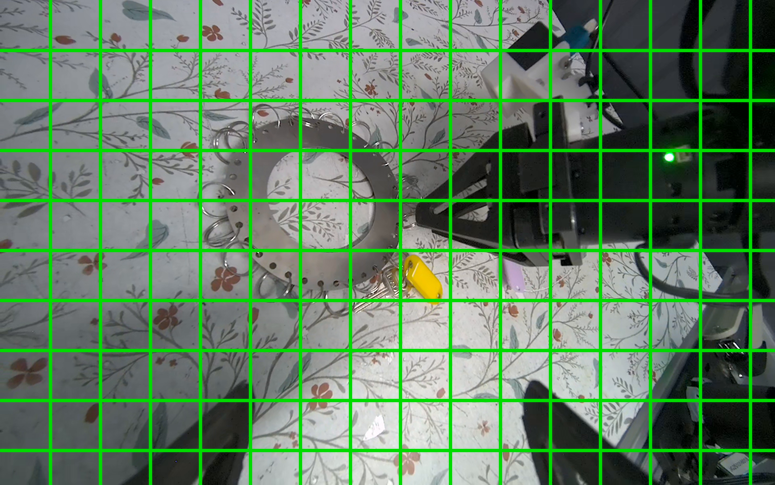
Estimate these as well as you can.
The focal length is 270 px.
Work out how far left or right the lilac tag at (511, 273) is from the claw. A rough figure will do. Right: 12 centimeters.
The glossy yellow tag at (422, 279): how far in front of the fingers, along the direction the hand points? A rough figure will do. 12 centimeters.
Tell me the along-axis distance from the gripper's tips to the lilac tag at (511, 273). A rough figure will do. 16 centimeters.
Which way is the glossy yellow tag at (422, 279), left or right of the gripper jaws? Right.
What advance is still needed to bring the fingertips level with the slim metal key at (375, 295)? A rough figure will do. 11 centimeters.
